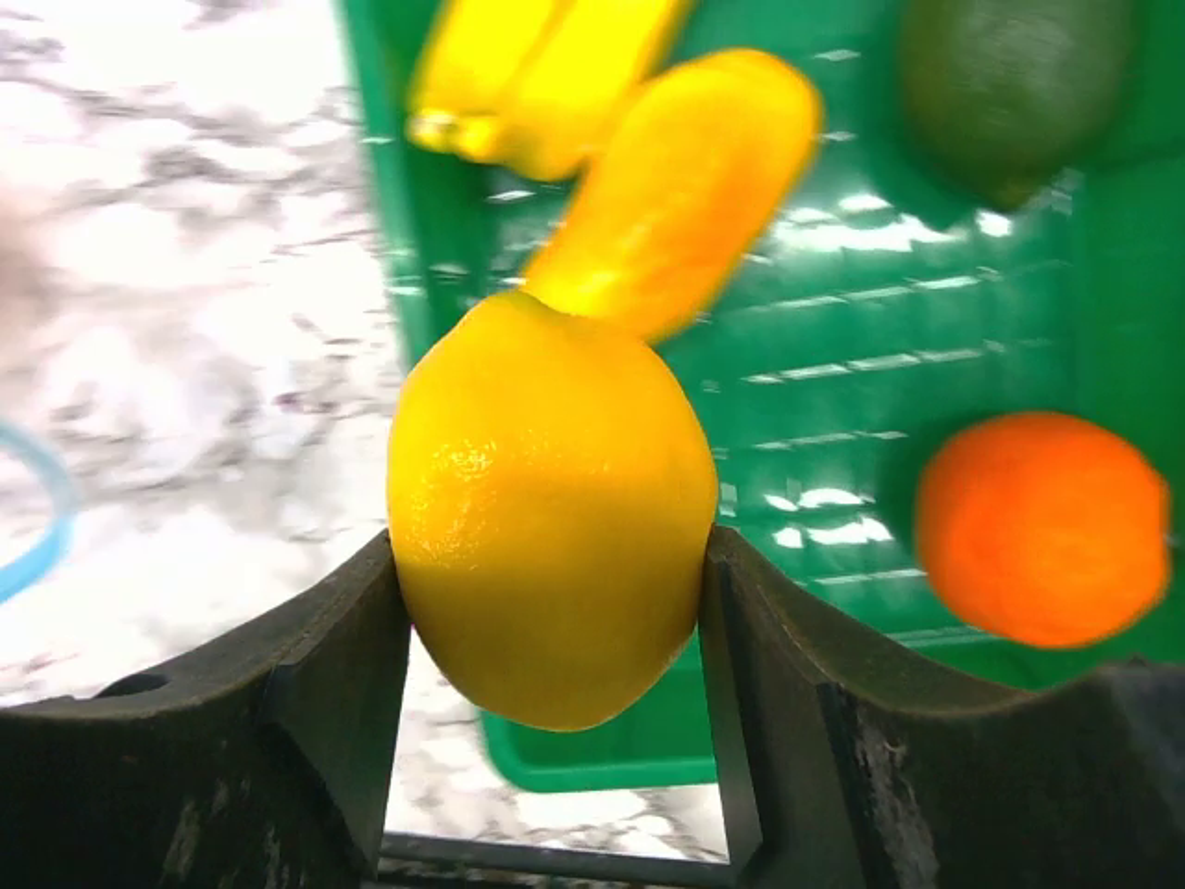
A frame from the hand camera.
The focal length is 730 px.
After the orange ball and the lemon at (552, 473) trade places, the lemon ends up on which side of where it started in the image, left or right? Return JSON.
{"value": "right"}
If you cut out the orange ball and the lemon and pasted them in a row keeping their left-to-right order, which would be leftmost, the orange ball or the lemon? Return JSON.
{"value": "the lemon"}
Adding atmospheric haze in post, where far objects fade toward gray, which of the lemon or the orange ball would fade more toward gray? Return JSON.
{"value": "the orange ball"}
